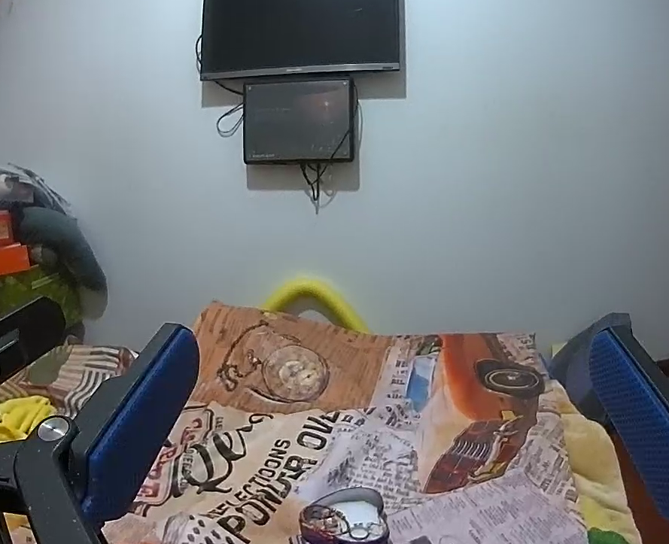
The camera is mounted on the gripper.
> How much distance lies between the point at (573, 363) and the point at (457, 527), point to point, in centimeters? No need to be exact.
125 centimeters.
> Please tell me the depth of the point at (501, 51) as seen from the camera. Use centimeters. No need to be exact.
145 centimeters.
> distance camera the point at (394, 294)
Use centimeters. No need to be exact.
172 centimeters.
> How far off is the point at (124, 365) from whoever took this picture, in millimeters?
1203 millimeters.
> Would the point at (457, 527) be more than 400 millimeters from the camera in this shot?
Yes.
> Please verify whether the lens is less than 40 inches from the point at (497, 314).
No.
